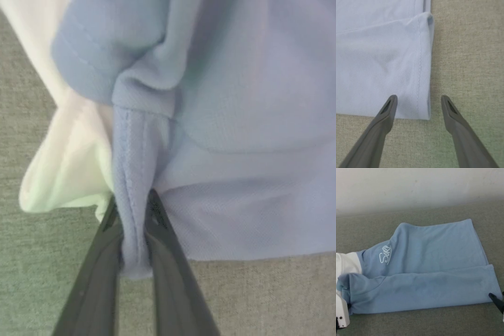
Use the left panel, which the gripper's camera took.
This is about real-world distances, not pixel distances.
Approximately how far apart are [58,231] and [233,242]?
0.255ft

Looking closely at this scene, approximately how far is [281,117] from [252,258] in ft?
0.222

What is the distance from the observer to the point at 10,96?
0.079 metres

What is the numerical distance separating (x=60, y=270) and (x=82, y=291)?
4.2 cm

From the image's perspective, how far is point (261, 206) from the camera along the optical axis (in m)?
0.113

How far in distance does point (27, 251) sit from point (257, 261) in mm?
105

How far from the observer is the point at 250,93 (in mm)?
96

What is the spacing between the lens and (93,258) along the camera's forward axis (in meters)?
0.064

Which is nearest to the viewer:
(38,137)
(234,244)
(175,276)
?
(175,276)

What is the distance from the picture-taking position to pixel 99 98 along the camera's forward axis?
3.14 inches

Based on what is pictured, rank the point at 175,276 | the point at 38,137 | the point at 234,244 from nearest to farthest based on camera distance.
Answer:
1. the point at 175,276
2. the point at 38,137
3. the point at 234,244

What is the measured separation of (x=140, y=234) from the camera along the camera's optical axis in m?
0.076

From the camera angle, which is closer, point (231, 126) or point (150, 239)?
point (150, 239)

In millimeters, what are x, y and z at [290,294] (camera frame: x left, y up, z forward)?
(-63, -66, 125)

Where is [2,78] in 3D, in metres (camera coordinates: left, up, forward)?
(0.061, 0.033, 0.078)

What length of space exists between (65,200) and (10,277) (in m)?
0.039

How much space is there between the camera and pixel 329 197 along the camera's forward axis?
0.410ft

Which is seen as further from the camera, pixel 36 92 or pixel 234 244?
pixel 234 244

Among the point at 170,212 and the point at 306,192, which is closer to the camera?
the point at 170,212

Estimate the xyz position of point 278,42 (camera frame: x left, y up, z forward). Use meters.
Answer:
(-0.048, 0.055, 0.102)

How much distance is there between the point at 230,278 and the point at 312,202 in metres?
0.056

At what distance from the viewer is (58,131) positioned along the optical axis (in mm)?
78

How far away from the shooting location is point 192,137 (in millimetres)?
94
